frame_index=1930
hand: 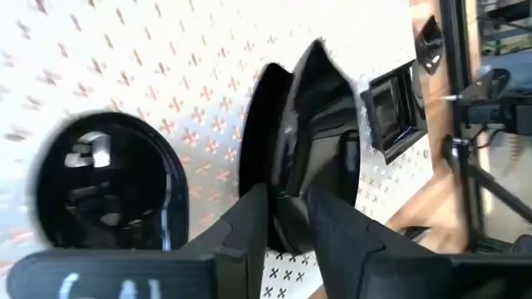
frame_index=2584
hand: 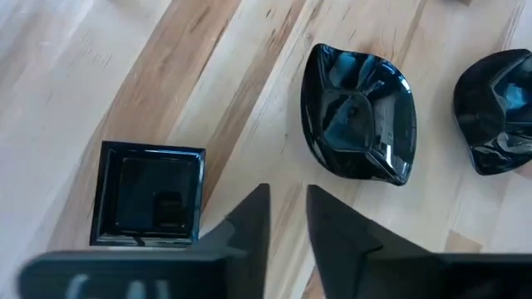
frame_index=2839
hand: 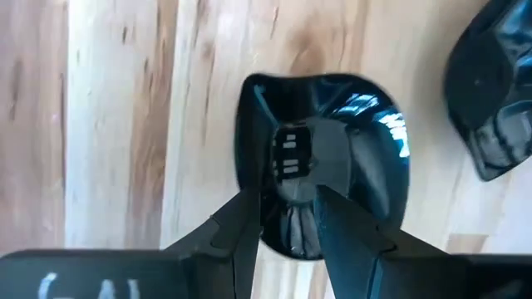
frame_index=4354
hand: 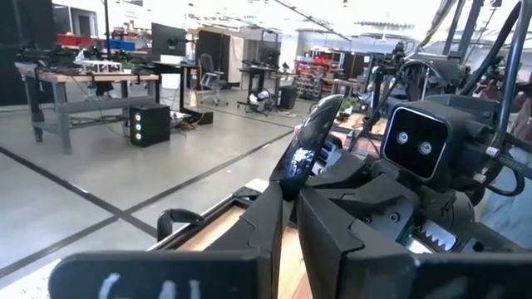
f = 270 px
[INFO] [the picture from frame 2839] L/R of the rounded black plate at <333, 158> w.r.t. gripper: Right
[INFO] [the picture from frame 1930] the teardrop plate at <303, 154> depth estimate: 135 mm
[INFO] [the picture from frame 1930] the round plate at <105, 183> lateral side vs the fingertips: Left
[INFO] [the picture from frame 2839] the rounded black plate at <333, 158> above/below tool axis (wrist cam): Up: 13 mm
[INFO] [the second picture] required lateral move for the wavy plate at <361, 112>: Right
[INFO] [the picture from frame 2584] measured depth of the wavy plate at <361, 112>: 189 mm
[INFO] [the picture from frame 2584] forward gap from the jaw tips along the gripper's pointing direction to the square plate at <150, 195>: 57 mm
